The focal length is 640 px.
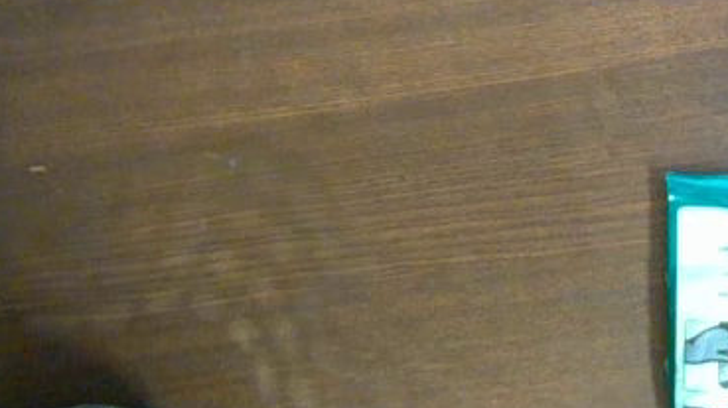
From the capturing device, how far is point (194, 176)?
1.359 ft

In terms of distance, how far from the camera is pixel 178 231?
41.3cm

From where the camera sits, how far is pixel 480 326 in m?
0.365

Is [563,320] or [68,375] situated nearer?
[563,320]

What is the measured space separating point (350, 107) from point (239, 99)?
0.227 feet

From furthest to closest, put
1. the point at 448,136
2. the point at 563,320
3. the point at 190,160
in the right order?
the point at 190,160
the point at 448,136
the point at 563,320

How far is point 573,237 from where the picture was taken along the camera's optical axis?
0.357 m

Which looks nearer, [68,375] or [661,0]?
[661,0]

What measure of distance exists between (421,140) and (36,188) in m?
0.244

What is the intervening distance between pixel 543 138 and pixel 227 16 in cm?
20.8

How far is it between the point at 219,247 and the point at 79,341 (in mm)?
106

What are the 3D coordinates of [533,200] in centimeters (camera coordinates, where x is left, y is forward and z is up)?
(-9.9, 36.4, 0.2)

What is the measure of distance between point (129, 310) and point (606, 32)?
33.3 cm

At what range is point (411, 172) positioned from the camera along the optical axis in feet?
1.256

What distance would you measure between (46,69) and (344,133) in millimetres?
197

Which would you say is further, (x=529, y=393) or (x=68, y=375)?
(x=68, y=375)

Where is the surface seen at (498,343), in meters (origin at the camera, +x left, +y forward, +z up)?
(-0.078, 0.362, -0.081)

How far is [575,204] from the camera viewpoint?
0.359 meters

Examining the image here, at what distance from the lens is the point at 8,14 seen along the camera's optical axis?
1.485ft

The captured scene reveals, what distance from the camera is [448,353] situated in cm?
36.8

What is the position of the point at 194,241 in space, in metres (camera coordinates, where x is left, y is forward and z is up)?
(0.101, 0.410, -0.023)

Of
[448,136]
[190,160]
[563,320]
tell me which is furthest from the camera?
[190,160]

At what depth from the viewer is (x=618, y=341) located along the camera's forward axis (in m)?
0.346
